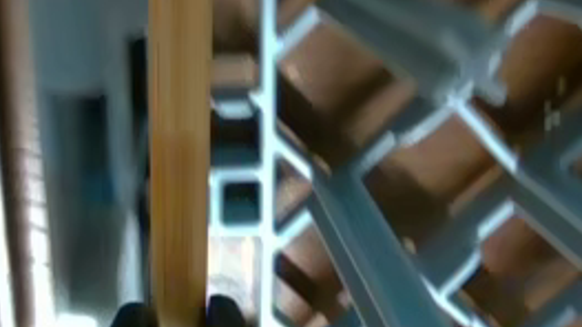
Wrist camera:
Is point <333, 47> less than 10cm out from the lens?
no
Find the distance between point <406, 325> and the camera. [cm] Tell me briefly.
The depth of point <406, 325> is 13.4cm.
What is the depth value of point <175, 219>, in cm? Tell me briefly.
The picture puts point <175, 219> at a depth of 8.9cm.
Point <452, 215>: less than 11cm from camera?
no
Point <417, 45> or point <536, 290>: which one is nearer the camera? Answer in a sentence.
Point <417, 45> and point <536, 290> differ in depth, and the closer of them is point <417, 45>.
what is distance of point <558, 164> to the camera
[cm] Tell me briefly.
Along the camera's viewing axis, point <558, 164> is 20.1cm out.
